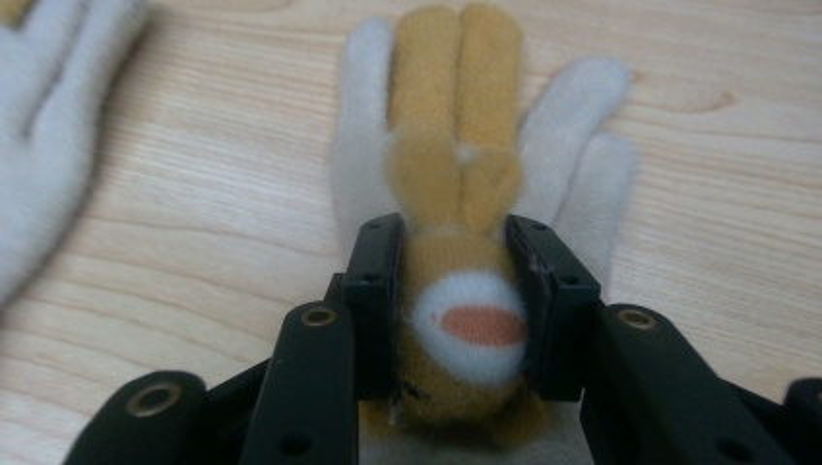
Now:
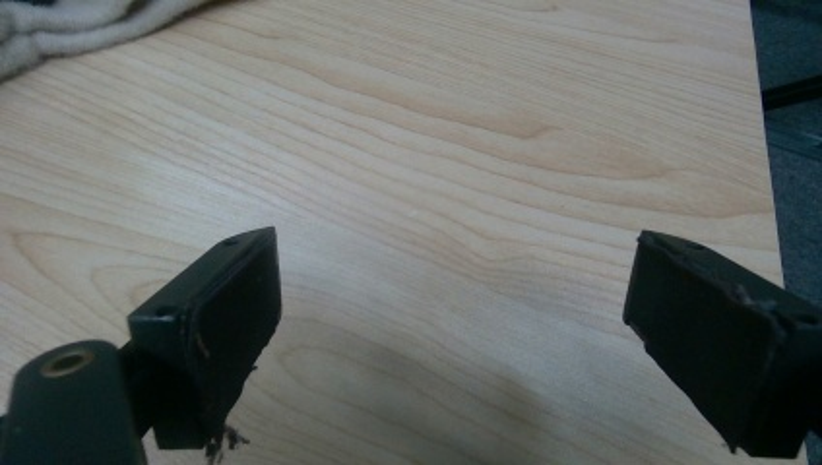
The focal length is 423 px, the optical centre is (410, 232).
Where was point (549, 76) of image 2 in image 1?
[763, 256]
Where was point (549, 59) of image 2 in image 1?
[751, 215]
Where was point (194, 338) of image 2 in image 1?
on the gripper
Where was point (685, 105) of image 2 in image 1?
out of view
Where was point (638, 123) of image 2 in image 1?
out of view
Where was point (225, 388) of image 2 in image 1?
on the gripper
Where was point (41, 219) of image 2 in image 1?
out of view
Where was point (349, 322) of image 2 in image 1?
out of view
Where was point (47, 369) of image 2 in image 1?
on the gripper
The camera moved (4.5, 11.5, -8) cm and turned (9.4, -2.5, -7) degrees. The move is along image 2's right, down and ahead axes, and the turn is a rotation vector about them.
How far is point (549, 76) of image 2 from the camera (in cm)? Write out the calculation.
Same point in image 1: (763, 256)
Lens distortion: small
Corrected for the turn = (763, 256) rotated by (-9.4, 2.5, 7) degrees = (797, 377)
Parallax in y = 377 − 76 = 301 px
Pixels from centre = 377 − 232 = 145 px
Depth = (focal length × move down − pixels from centre × move ahead) / parallax = (423 × 11.5 − 145 × (-8)) / 301 = (4864.5 − (-1160)) / 301 = 6024.5 / 301 = 20.0 cm
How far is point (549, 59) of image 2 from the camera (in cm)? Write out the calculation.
Same point in image 1: (751, 215)
Lens distortion: small
Corrected for the turn = (751, 215) rotated by (-9.4, 2.5, 7) degrees = (783, 331)
Parallax in y = 331 − 59 = 272 px
Pixels from centre = 331 − 232 = 99 px
Depth = (focal length × move down − pixels from centre × move ahead) / parallax = (423 × 11.5 − 99 × (-8)) / 272 = (4864.5 − (-792)) / 272 = 5656.5 / 272 = 20.8 cm
